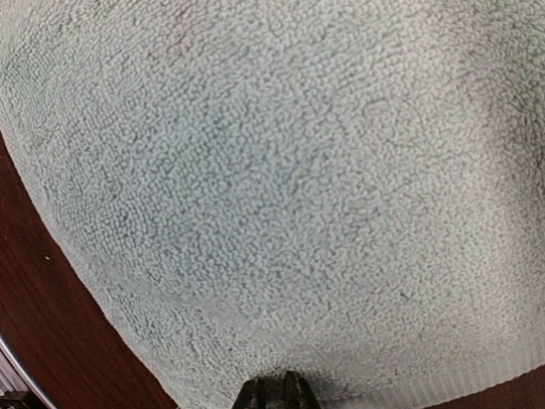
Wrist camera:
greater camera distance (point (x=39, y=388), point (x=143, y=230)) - Point (x=39, y=388)
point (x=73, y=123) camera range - 81 mm
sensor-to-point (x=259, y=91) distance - 68 mm
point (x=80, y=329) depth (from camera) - 109 mm
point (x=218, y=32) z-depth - 66 mm
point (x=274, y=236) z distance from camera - 77 mm
